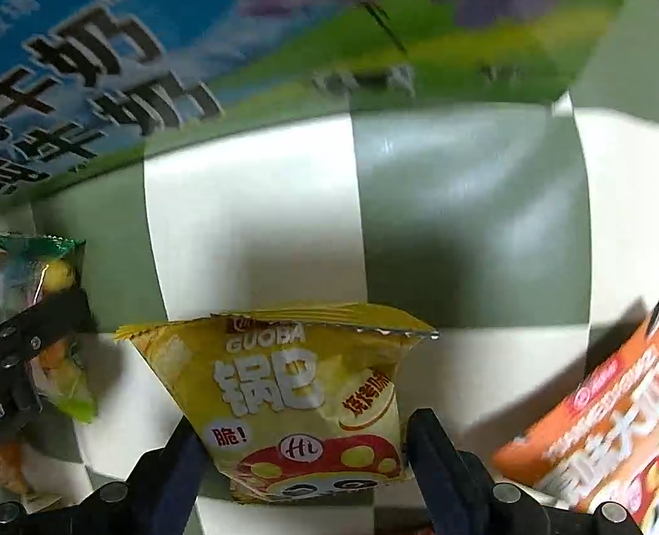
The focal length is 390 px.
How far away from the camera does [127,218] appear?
0.535 ft

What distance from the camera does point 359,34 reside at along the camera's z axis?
87mm

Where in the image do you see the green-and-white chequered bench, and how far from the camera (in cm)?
(470,213), 13.7 cm

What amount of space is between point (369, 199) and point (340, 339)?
0.065 m

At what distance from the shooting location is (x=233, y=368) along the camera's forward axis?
9.3 cm

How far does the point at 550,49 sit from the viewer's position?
8.6 cm

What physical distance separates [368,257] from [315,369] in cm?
6.0

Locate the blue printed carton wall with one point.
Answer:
(185, 11)

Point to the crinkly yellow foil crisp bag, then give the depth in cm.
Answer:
(312, 392), 9.3 cm

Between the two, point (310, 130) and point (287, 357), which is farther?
point (310, 130)

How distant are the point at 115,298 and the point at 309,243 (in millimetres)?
97

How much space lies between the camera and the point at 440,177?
13.9cm

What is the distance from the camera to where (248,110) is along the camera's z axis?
124mm

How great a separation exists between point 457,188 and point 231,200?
0.289 feet

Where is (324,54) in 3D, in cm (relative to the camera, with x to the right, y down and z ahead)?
(-0.1, -5.9, 9.5)

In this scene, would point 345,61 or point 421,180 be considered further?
point 421,180

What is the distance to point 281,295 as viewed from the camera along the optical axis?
148mm

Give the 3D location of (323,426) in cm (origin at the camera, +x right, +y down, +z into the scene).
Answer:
(-0.1, 4.0, 9.3)

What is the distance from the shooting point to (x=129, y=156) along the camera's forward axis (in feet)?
0.469
